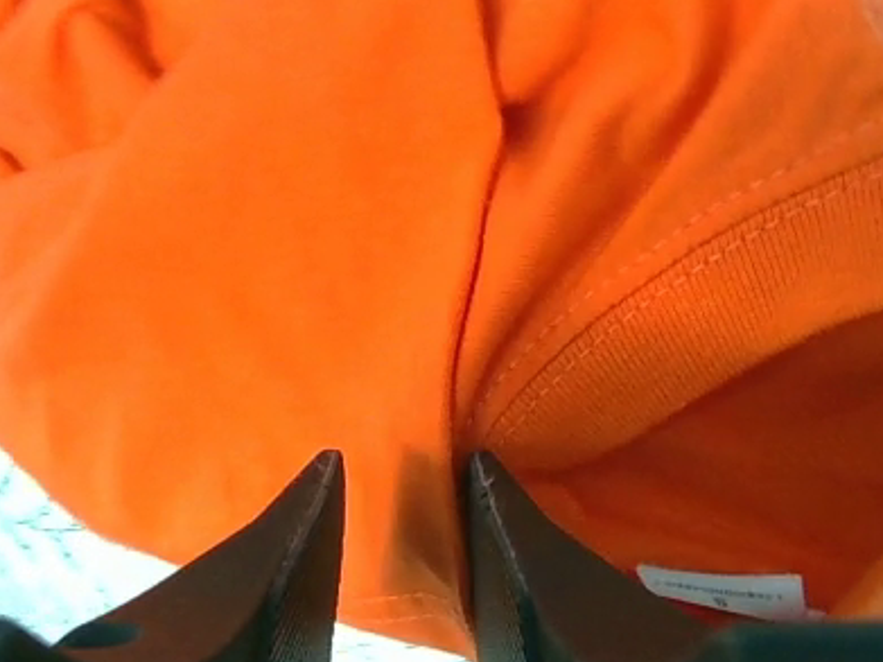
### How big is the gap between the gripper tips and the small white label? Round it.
0.06 m

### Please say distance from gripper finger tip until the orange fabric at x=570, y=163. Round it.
0.06 m

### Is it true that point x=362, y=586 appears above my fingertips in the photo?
no

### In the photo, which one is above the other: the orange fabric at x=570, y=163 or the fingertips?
the orange fabric at x=570, y=163

